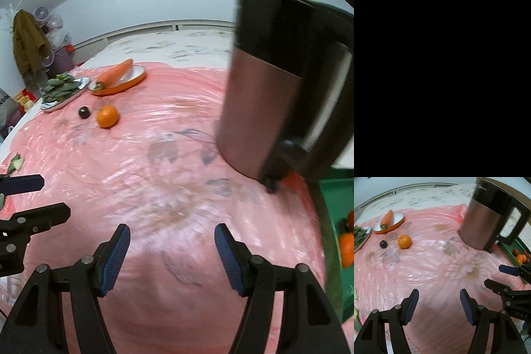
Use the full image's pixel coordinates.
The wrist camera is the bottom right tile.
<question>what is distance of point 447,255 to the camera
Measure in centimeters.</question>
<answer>The camera is 23.4 centimeters from point 447,255.</answer>
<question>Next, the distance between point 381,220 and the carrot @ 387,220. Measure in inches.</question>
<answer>They're about 4.8 inches apart.</answer>
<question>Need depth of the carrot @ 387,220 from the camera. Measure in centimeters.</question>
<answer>About 26.2 centimeters from the camera.</answer>
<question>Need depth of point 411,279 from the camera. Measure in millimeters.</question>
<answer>Around 189 millimeters.</answer>
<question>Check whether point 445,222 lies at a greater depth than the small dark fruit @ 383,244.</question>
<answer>Yes</answer>
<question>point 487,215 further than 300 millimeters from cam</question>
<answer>No</answer>
